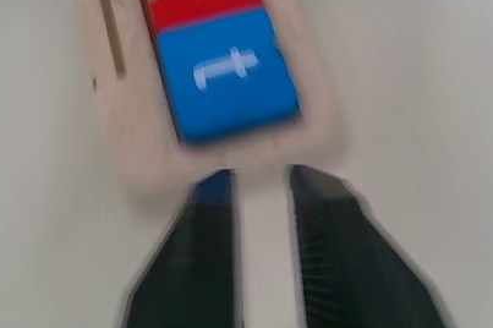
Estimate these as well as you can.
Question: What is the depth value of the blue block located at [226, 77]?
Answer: 11.8 cm

